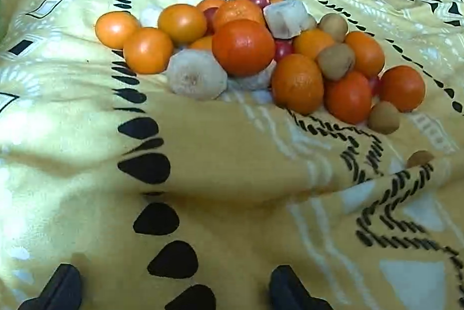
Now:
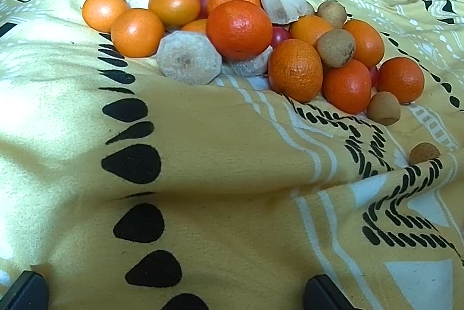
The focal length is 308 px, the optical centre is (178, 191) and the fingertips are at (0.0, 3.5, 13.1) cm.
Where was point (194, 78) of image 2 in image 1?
[202, 94]
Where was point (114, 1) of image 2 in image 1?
[125, 20]
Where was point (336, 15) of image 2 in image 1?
[338, 28]
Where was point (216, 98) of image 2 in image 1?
[221, 115]
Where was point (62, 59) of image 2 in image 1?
[78, 79]
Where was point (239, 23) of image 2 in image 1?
[242, 42]
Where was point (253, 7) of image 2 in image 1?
[255, 26]
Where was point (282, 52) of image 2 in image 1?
[284, 67]
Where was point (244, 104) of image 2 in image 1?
[247, 121]
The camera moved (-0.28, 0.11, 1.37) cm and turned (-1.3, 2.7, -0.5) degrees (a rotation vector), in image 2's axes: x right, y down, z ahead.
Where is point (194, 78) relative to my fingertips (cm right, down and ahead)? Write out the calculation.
In image 1: (202, 94)
Lens distortion: small
Without the rotation = (202, 94) rotated by (1.3, -2.7, 0.5) degrees = (188, 87)
Parallax in y = 87 − 78 = 9 px, too small to triangulate
Depth by eye ≈ 17.6 cm
Right of the camera ≈ 1.0 cm
Down from the camera ≈ -6.8 cm
Offset = (right, down, depth) − fingertips = (1.0, -6.8, 17.6) − (0.0, 3.5, 13.1) = (1.0, -10.3, 4.5) cm
Is that point where the fingertips would close? no
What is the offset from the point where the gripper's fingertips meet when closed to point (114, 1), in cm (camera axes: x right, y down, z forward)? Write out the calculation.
In image 1: (125, 20)
Lens distortion: too large to triangulate
Depth by eye ≈ 20.2 cm
Right of the camera ≈ -5.0 cm
Down from the camera ≈ -14.6 cm
Offset = (right, down, depth) − fingertips = (-5.0, -14.6, 20.2) − (0.0, 3.5, 13.1) = (-5.0, -18.1, 7.1) cm
Is that point where the fingertips would close? no
